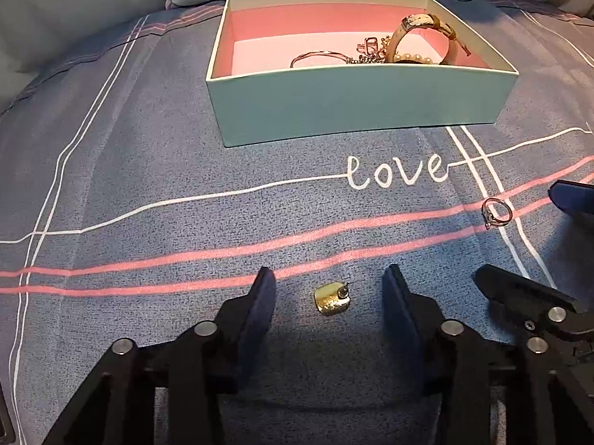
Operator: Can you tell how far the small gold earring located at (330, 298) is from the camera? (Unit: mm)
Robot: I'd estimate 117 mm.
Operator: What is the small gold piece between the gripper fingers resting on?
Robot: The blue cloth
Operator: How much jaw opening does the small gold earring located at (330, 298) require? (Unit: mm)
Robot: roughly 14 mm
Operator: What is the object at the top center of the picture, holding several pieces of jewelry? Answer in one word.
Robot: Box
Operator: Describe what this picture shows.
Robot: A black gripper is open around a small gold piece on a blue striped cloth, with a ring to the right and an open box of jewelry behind.
